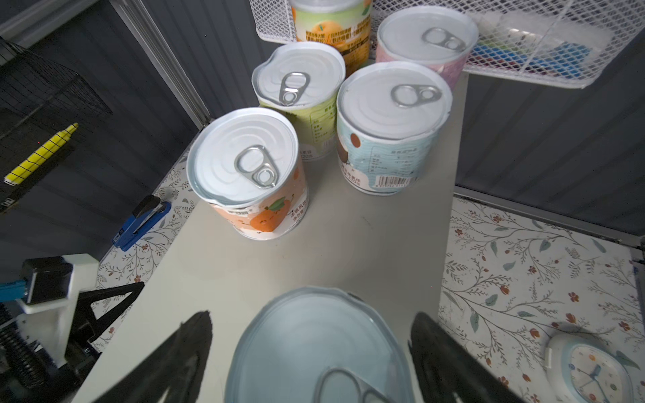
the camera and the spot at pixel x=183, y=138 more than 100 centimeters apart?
no
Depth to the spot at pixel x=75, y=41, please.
That's 47.3 centimeters.
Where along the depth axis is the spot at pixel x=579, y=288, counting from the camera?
Around 43.8 centimeters.
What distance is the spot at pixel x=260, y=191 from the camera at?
It's 13.7 centimeters away.
